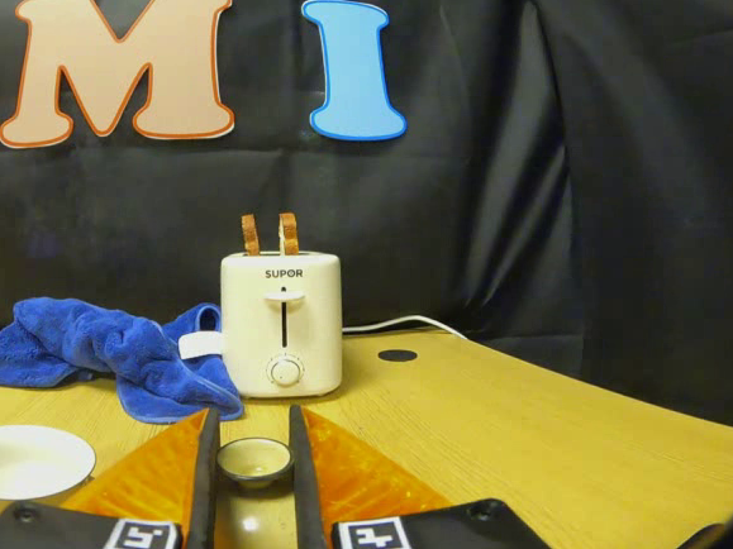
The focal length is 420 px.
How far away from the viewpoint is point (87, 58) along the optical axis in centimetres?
44.3

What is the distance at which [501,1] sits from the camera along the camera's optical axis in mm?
663

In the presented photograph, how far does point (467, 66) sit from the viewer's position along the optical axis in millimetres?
666

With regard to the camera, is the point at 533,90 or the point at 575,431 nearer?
the point at 575,431

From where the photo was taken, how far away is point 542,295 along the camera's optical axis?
2.350ft

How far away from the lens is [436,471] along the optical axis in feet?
0.931

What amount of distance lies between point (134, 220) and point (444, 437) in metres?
0.535

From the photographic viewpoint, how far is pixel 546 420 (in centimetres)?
35.7

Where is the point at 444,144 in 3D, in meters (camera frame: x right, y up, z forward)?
(0.146, 0.248, 0.672)

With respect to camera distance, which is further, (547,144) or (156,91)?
(547,144)

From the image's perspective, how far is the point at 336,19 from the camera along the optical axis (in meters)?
0.602

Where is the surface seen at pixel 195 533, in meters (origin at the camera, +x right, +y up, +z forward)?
(-0.031, -0.065, 0.066)

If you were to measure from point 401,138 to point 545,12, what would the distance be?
19.48 inches

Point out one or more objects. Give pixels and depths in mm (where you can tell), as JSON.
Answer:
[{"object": "white toaster", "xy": [281, 324], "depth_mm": 408}, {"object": "open teacup", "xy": [15, 462]}, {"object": "blue towel", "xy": [108, 348], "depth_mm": 365}, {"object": "teacup lid", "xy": [256, 462], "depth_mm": 120}]

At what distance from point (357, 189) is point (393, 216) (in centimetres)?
7.8

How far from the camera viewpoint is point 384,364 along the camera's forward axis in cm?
56.2

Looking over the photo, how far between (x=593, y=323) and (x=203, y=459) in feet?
2.415

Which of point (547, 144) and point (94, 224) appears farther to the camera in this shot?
point (547, 144)
